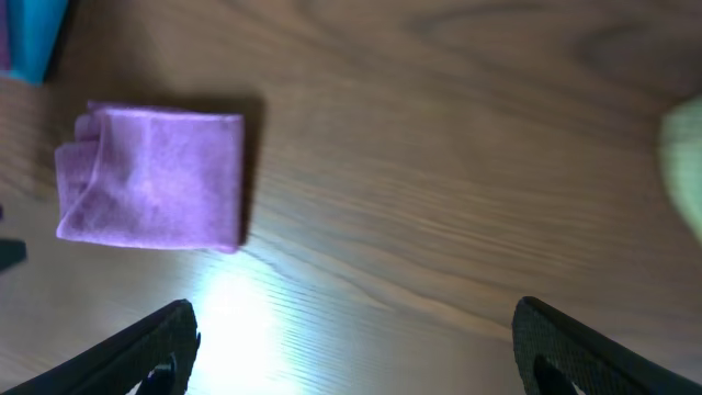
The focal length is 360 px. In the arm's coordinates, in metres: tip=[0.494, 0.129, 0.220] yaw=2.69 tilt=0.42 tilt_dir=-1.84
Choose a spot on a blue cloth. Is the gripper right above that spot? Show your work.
Blue cloth: at (33, 59)
Where the gripper would land: (368, 231)
Offset right in the image ≈ -0.307 m
Offset up in the image ≈ 0.154 m
Image right, in the arm's axes = (cos(yaw), sin(yaw)) = (cos(2.69), sin(2.69)) = (-0.900, 0.436)
Image up, in the arm's axes = (-sin(yaw), cos(yaw)) = (-0.436, -0.900)
Move = offset right × image right + offset up × image up = -0.307 × (-0.900, 0.436) + 0.154 × (-0.436, -0.900) = (0.209, -0.272) m
Target = tip + move = (0.494, 0.129) + (0.209, -0.272) = (0.703, -0.143) m
Distance to move = √(0.209² + (-0.272)²) = 0.343 m
Lined up (within 0.02 m)? 0.343 ≥ 0.02, so no
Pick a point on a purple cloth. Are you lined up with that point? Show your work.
Purple cloth: at (149, 168)
Where the gripper would land: (368, 231)
Offset right in the image ≈ -0.180 m
Offset up in the image ≈ 0.053 m
Image right, in the arm's axes = (cos(yaw), sin(yaw)) = (cos(2.69), sin(2.69)) = (-0.900, 0.436)
Image up, in the arm's axes = (-sin(yaw), cos(yaw)) = (-0.436, -0.900)
Move = offset right × image right + offset up × image up = -0.180 × (-0.900, 0.436) + 0.053 × (-0.436, -0.900) = (0.139, -0.126) m
Target = tip + move = (0.494, 0.129) + (0.139, -0.126) = (0.633, 0.003) m
Distance to move = √(0.139² + (-0.126)²) = 0.188 m
Lined up (within 0.02 m)? 0.188 ≥ 0.02, so no
